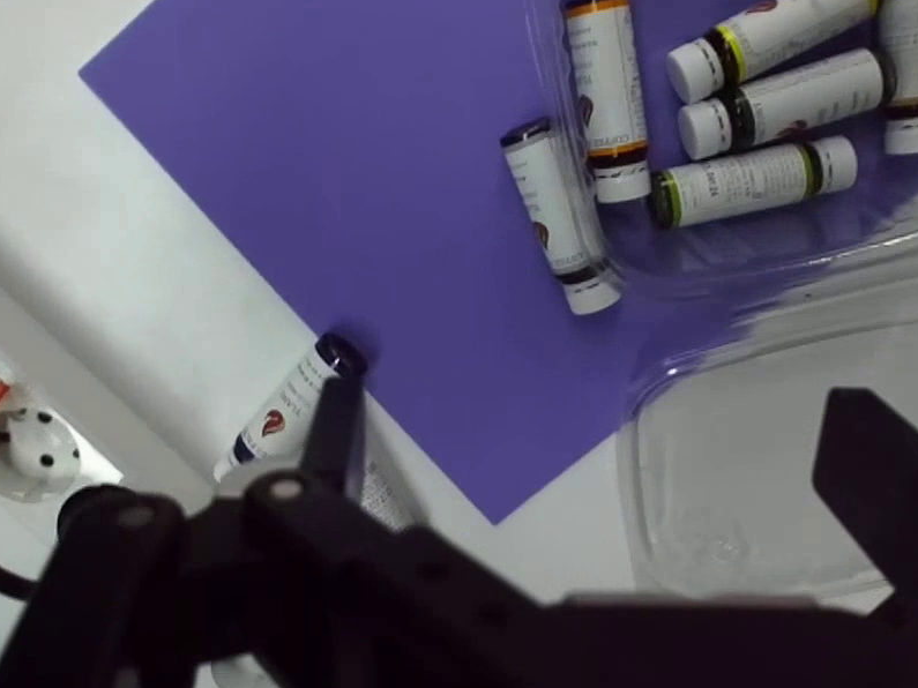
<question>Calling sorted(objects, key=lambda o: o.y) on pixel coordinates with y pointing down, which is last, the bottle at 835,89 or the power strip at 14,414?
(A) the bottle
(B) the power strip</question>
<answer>B</answer>
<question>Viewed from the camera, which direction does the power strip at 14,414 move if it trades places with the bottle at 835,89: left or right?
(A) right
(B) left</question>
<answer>A</answer>
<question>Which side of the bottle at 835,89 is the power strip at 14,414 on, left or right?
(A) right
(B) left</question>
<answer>B</answer>
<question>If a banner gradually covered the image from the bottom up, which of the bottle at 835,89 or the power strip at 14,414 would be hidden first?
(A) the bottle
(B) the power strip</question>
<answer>B</answer>
